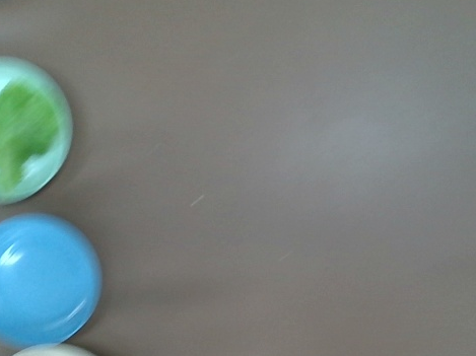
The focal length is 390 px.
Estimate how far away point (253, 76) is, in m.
0.578
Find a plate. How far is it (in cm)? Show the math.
Pixel: (32, 276)
Endpoints: (32, 214), (32, 345)
Size in pixels = 345 - 214 = 131 px
True size ≈ 19.7 cm
Depth = focal length · true size / size in pixels = 390 · 19.7 / 131 = 58.6 cm
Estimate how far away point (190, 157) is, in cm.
59.1
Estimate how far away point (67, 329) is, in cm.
59.2
